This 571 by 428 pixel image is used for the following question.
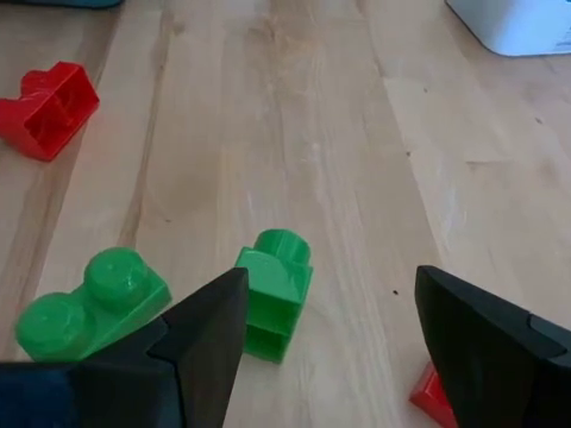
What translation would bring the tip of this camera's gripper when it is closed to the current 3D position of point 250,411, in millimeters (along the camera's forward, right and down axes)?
(75, -30, 75)

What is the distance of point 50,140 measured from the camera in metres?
0.25

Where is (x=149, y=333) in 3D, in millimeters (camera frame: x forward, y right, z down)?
(68, -24, 21)

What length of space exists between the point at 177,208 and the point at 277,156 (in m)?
0.08

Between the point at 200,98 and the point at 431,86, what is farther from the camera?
the point at 431,86

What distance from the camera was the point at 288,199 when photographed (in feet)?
0.84

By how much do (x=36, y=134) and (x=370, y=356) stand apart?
0.776 ft

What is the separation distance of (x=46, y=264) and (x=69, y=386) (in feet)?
0.69

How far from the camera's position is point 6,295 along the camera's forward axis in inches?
8.04

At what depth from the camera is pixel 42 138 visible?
0.24m

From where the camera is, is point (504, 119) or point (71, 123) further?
point (504, 119)

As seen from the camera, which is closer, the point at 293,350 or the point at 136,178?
the point at 293,350

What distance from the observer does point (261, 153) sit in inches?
10.90

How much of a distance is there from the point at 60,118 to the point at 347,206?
0.20 metres

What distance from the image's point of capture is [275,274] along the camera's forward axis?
0.16m

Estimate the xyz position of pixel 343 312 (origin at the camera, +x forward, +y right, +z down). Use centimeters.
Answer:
(21.6, 3.3, 5.5)

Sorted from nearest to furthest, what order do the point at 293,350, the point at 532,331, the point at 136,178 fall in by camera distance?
the point at 532,331 < the point at 293,350 < the point at 136,178

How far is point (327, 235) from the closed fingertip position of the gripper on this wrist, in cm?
13.6

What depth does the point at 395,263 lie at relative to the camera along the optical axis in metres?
0.24

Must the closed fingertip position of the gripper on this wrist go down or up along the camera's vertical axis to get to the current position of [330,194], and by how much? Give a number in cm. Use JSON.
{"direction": "up", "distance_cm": 3.3}

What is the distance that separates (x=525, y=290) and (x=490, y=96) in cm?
19.1

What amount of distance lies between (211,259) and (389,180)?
13.7 cm

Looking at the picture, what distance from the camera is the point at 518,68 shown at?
375 mm

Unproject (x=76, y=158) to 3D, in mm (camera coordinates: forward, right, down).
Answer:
(259, -139, -37)

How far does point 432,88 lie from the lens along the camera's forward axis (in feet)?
1.12

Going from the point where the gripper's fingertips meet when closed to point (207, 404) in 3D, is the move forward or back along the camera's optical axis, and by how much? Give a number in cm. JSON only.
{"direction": "back", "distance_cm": 3.5}

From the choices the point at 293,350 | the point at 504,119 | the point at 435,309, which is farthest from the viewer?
the point at 504,119
